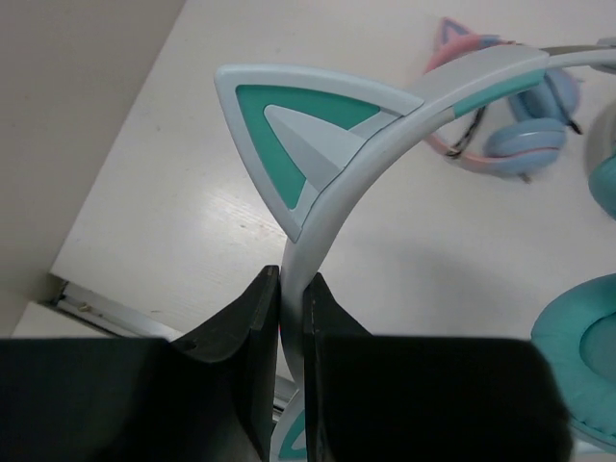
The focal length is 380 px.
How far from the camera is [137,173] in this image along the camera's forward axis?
51.9 centimetres

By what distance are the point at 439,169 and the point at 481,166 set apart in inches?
2.13

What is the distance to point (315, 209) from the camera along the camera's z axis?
112 mm

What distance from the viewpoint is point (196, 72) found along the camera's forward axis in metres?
0.53

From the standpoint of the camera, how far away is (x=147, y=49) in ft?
1.68

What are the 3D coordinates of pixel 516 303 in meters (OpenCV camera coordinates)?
(0.282, 0.093, 0.507)

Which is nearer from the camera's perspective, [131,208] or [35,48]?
[35,48]

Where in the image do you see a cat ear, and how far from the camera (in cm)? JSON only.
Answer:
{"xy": [289, 125], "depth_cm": 10.0}

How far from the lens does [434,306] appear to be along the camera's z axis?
0.51 metres

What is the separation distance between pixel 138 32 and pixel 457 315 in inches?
21.97

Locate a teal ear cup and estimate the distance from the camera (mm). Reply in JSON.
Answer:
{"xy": [577, 356], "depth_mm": 159}

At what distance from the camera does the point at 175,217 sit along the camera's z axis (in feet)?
1.68

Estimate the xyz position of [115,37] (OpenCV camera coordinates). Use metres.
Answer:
(-0.231, -0.237, 0.448)

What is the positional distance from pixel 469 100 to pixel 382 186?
1.410ft

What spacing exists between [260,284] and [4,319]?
1.646ft

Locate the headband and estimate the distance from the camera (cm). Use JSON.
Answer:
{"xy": [385, 144], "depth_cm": 10.1}

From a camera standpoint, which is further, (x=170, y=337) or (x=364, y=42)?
(x=364, y=42)

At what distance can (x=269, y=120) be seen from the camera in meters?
0.10

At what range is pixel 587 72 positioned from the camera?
0.54m

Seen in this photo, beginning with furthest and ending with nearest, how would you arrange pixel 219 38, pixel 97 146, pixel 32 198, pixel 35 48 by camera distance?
pixel 219 38
pixel 97 146
pixel 32 198
pixel 35 48
